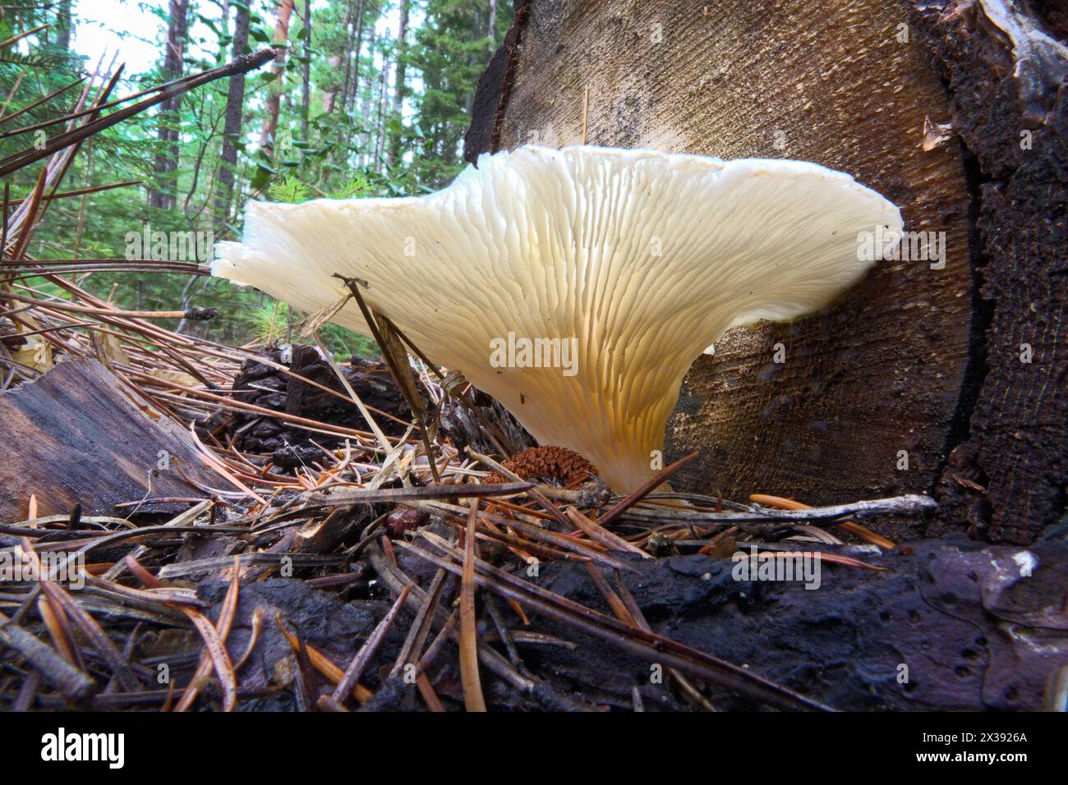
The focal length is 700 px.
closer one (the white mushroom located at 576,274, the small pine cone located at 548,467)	white mushroom
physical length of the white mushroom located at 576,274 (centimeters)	11.1
